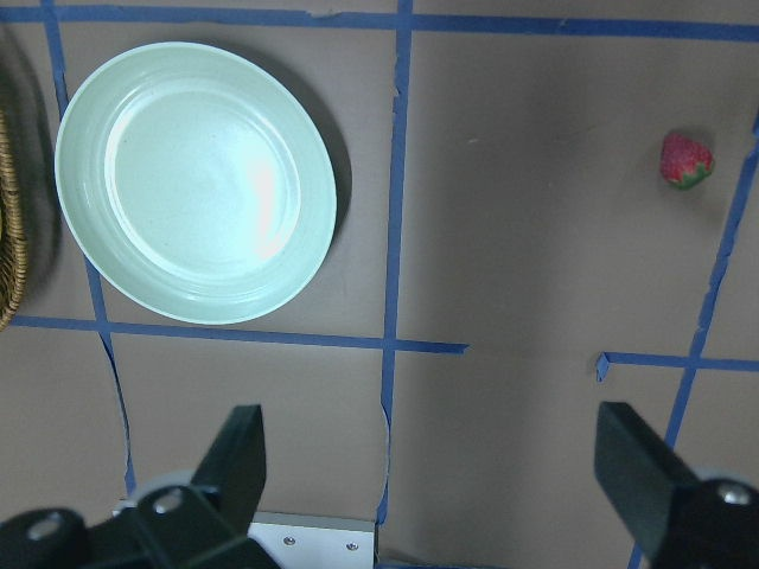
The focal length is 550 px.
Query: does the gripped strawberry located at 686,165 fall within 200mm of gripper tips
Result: Nope
